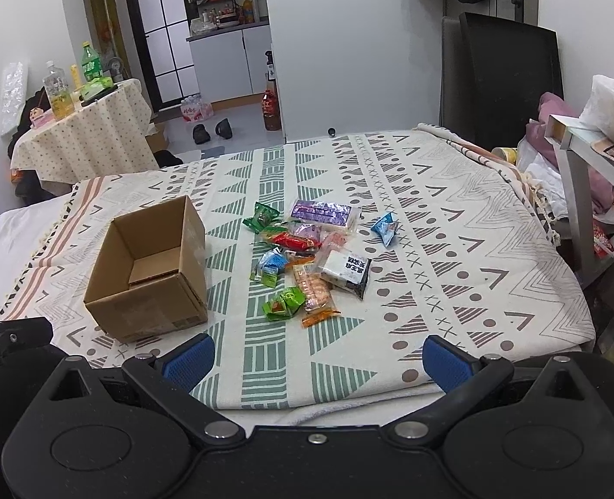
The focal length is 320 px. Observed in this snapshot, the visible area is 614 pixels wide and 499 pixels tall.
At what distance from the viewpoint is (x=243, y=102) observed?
2.719m

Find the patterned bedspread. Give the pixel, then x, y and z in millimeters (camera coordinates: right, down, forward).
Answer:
[460,242], at (245, -13, 478)

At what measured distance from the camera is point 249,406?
327 mm

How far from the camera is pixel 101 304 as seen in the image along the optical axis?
347mm

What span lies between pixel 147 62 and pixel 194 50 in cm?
85.0

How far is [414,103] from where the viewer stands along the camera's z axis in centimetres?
167.0

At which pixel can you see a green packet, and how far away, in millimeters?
[284, 304], 410 millimeters

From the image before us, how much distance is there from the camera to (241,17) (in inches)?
96.76

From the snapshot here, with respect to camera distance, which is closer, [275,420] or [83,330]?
[275,420]

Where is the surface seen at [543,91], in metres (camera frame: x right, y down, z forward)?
(0.686, -0.473, 0.674)

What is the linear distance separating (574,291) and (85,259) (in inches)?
36.12

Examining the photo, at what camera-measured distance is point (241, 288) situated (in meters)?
0.471

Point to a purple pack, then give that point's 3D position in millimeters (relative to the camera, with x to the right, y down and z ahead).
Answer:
[324,213], at (29, -61, 553)

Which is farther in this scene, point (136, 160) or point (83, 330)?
point (136, 160)

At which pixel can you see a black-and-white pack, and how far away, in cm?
(347, 272), 43.0 cm

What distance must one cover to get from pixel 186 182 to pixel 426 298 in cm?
65.7

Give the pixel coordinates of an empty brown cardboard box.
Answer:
[148,276]

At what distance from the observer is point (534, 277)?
38.4 cm

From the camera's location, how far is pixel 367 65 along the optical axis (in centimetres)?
154.2

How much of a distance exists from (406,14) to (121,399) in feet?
6.146

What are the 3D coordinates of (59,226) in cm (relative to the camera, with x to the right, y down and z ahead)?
(-72.1, -7.3, 73.7)

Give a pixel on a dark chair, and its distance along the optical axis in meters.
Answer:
[503,76], 0.661 meters

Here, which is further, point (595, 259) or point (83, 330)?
point (595, 259)
